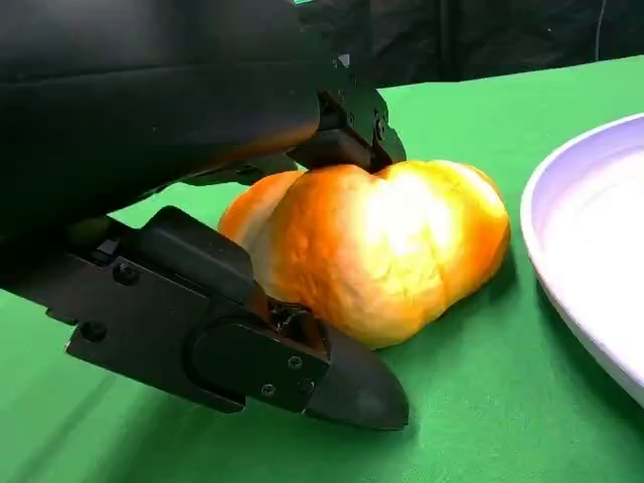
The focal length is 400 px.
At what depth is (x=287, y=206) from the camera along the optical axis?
0.368 feet

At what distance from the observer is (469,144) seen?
0.264m

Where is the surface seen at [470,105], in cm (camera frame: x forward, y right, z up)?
(33.4, 12.1, 11.7)

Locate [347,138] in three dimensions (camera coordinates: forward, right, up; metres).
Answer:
(0.118, 0.006, 0.031)

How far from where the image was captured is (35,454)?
0.126 meters

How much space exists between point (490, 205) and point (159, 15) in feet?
0.339

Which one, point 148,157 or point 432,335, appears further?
point 432,335

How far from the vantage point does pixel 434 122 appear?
317 mm

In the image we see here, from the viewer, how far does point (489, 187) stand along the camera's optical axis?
0.130 meters

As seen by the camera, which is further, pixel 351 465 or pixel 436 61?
pixel 436 61

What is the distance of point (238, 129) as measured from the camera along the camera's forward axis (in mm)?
71

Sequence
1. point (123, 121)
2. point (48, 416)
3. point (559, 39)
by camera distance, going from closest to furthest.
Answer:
1. point (123, 121)
2. point (48, 416)
3. point (559, 39)

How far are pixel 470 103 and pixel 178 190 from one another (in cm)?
25.4

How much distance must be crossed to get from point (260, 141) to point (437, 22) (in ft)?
2.549

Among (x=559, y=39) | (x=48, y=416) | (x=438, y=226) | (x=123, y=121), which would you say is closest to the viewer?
(x=123, y=121)

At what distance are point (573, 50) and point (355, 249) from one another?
0.762 m

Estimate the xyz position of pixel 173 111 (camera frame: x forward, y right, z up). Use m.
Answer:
(0.062, -0.024, 0.021)

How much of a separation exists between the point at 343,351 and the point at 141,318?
4.4 centimetres

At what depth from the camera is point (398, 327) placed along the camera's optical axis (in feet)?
0.360

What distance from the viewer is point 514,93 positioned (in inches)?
13.25

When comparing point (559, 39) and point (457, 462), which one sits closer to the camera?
point (457, 462)

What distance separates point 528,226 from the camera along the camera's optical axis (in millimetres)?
117
